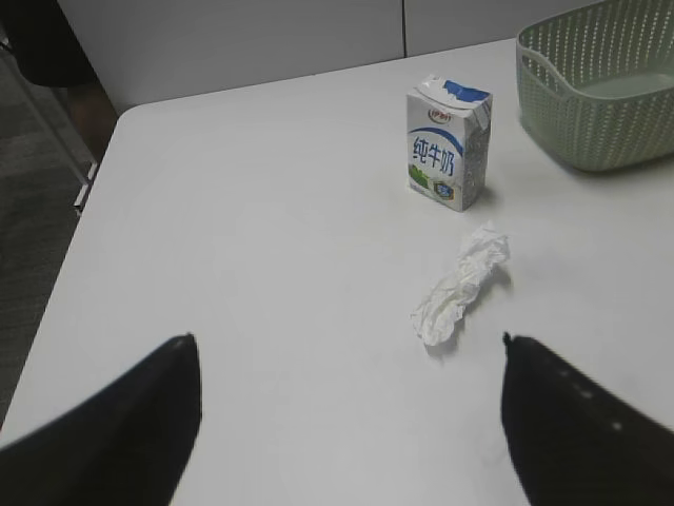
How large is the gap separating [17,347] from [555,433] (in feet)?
4.90

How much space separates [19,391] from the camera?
0.41 m

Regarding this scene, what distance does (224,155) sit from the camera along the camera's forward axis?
58.6 cm

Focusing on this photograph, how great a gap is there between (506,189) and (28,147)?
1992 mm

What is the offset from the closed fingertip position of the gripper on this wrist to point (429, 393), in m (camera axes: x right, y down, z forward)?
(0.060, 0.076, 0.234)

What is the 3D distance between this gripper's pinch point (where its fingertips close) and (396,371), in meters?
0.26

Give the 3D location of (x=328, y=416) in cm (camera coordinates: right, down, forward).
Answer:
(-0.6, 12.4, 35.5)

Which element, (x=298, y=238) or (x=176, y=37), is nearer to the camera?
(x=298, y=238)

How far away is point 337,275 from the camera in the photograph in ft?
1.44

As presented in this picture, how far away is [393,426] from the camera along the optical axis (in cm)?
34.3

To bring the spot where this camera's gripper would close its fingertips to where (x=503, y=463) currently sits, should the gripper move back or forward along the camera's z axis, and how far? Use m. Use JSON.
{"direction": "forward", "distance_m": 0.197}

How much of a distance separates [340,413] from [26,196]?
1747 millimetres

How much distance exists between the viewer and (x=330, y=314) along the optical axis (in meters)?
0.41

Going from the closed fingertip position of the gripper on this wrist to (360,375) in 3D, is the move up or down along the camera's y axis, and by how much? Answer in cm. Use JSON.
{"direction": "down", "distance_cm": 6.9}

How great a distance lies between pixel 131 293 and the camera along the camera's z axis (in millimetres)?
462

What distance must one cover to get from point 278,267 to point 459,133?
0.19m

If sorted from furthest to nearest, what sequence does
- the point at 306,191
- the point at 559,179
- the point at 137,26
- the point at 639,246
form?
the point at 137,26 → the point at 306,191 → the point at 559,179 → the point at 639,246

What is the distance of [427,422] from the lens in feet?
1.12

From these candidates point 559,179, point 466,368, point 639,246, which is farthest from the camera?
point 559,179

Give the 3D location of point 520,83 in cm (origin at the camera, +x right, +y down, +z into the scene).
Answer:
(17.6, -14.6, 50.0)

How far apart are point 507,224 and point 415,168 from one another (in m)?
0.09

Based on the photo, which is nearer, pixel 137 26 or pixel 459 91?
pixel 459 91

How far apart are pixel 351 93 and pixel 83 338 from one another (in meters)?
0.40

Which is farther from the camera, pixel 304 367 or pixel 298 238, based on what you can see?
pixel 298 238

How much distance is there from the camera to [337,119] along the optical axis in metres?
0.60

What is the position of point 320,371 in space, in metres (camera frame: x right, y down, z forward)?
(-0.012, 0.099, 0.379)

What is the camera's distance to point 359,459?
332 millimetres
